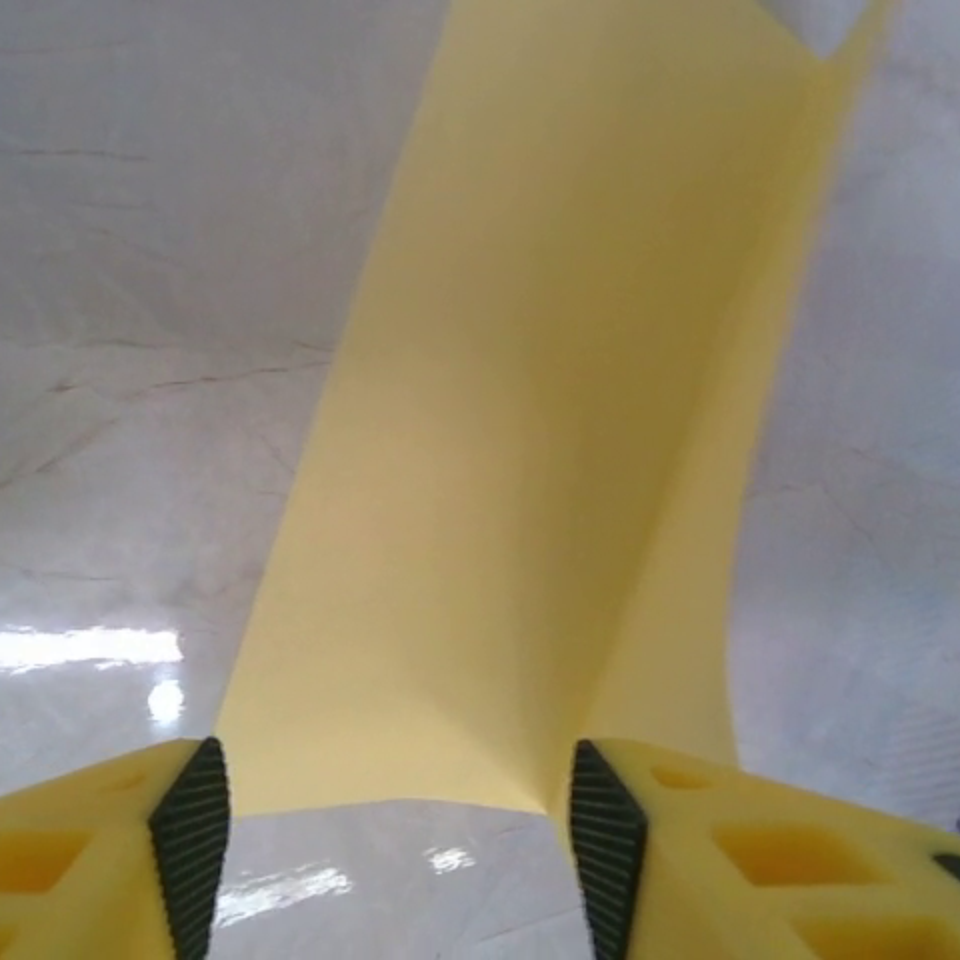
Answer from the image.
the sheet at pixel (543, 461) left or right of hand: right
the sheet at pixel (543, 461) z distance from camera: 7.0 inches
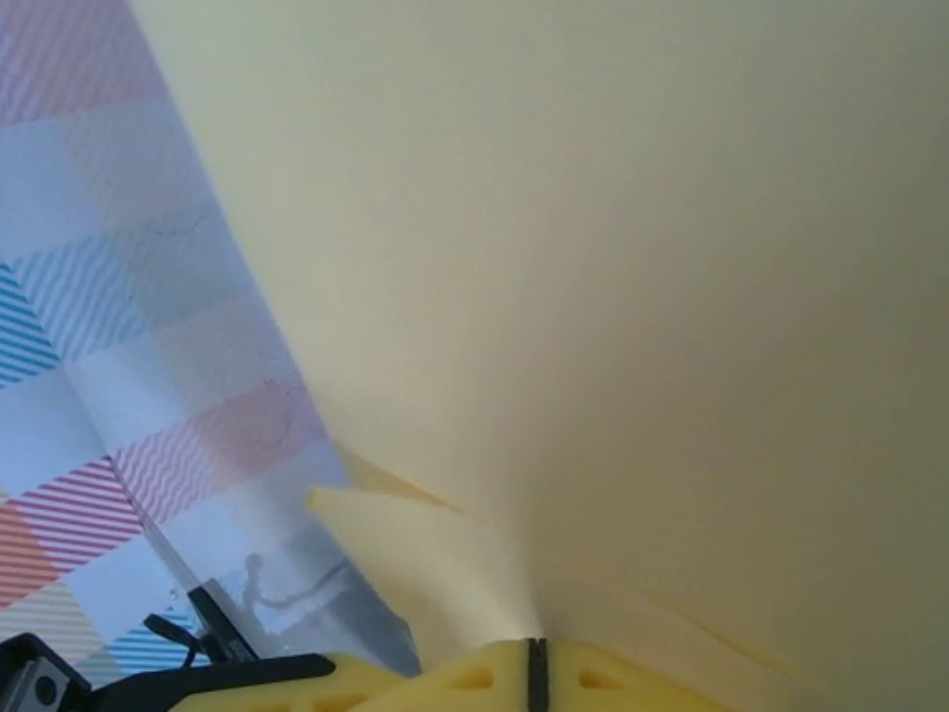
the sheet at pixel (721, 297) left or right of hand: right
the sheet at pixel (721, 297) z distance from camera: 1.9 inches
